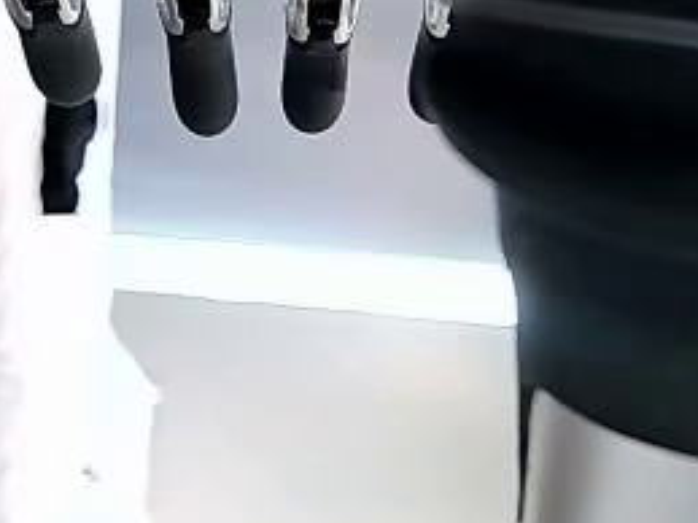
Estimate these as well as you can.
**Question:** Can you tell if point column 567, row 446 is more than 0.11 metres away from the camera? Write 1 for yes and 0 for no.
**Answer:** 0

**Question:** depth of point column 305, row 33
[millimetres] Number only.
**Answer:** 171

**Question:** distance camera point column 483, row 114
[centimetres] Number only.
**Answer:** 7.1

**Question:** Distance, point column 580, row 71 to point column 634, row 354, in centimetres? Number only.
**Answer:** 2.3

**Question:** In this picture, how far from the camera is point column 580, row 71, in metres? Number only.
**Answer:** 0.065

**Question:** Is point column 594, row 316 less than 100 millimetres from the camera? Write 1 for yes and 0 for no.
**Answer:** 1

